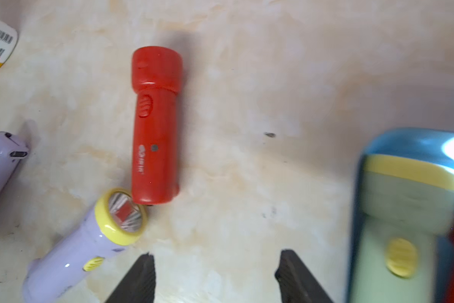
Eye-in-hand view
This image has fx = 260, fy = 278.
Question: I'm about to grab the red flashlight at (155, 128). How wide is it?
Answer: Approximately 1.4 inches.

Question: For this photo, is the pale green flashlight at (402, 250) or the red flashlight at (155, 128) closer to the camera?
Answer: The pale green flashlight.

